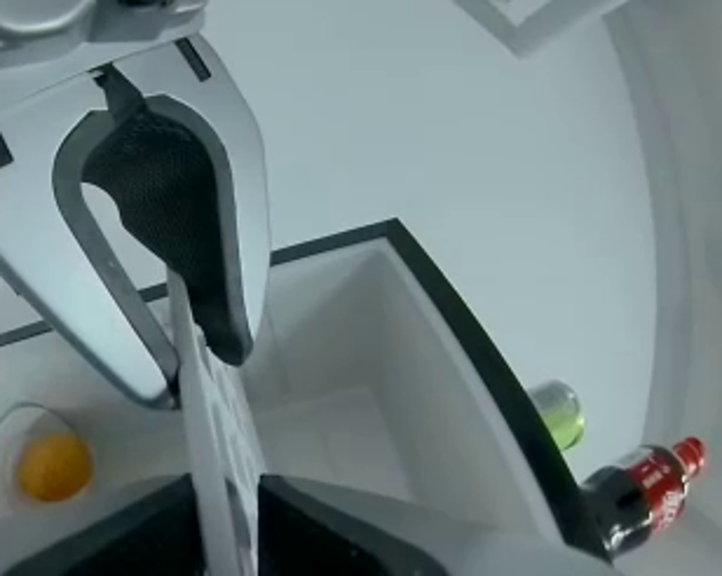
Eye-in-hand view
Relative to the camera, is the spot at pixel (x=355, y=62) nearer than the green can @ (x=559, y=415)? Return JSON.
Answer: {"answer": false}
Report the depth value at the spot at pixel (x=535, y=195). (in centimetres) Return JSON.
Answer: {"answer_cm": 103.0}
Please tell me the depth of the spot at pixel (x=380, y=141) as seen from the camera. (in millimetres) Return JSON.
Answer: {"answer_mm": 863}
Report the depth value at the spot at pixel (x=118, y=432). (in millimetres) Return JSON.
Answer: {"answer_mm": 343}
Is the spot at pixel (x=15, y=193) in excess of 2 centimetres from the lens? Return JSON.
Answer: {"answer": true}
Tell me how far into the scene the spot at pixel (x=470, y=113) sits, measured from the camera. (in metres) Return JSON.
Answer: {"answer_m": 0.942}
